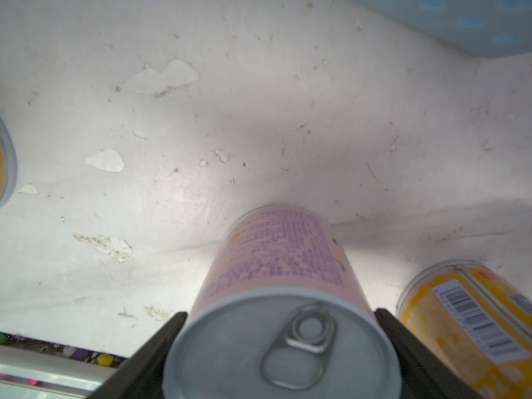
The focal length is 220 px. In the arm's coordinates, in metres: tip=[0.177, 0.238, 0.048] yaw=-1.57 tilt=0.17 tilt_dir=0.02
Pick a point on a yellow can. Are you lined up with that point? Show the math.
Yellow can: pixel (475, 318)
Where the gripper would land: (281, 322)
Gap right in the image ≈ 0.090 m
Gap up in the image ≈ -0.004 m
Image right, in the arm's axes = (cos(yaw), sin(yaw)) = (cos(-1.57), sin(-1.57)) = (0.001, -1.000)
Image up, in the arm's axes = (-sin(yaw), cos(yaw)) = (1.000, 0.001)
Move = gap right × image right + gap up × image up = 0.090 × (0.001, -1.000) + (-0.004) × (1.000, 0.001) = (-0.004, -0.090) m
New position = tip + move = (0.177, 0.238) + (-0.004, -0.090) = (0.173, 0.148) m
Length of the move = √((-0.004)² + (-0.090)²) = 0.090 m
Lined up (within 0.02 m)? 0.090 ≥ 0.02, so no
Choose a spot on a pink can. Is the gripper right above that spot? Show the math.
Pink can: pixel (283, 262)
Where the gripper would land: (281, 322)
Gap right in the image ≈ 0.001 m
Gap up in the image ≈ 0.035 m
Image right, in the arm's axes = (cos(yaw), sin(yaw)) = (cos(-1.57), sin(-1.57)) = (0.001, -1.000)
Image up, in the arm's axes = (-sin(yaw), cos(yaw)) = (1.000, 0.001)
Move = gap right × image right + gap up × image up = 0.001 × (0.001, -1.000) + 0.035 × (1.000, 0.001) = (0.035, -0.001) m
New position = tip + move = (0.177, 0.238) + (0.035, -0.001) = (0.212, 0.237) m
Length of the move = √(0.035² + (-0.001)²) = 0.035 m
Lined up (within 0.02 m)? 0.035 ≥ 0.02, so no
